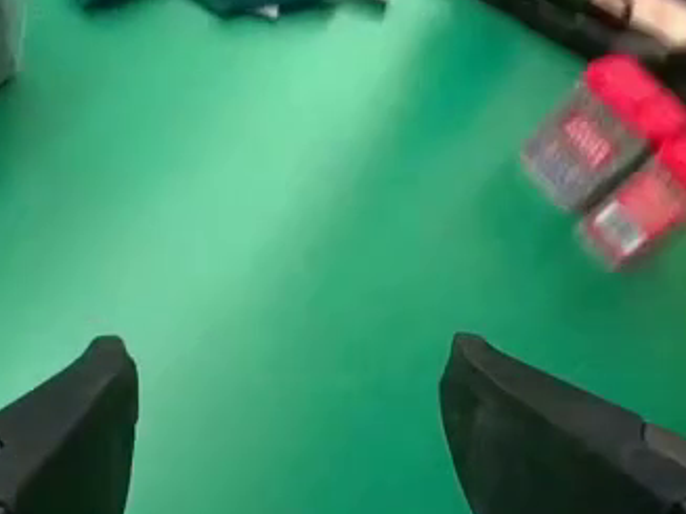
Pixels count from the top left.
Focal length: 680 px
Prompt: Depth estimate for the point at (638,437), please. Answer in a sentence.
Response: It's roughly 77 mm from the lens.

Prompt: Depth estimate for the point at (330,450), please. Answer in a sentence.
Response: It's roughly 342 mm from the lens.

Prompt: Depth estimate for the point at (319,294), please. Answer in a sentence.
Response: It's roughly 388 mm from the lens.

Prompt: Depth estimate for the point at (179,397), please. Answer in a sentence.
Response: It's roughly 325 mm from the lens.

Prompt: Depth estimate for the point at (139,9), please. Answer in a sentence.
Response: It's roughly 457 mm from the lens.

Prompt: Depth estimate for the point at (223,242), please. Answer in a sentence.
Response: It's roughly 382 mm from the lens.

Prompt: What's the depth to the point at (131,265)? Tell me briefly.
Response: Depth: 352 mm.

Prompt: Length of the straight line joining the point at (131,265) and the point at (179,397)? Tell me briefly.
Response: Estimated: 77 mm.

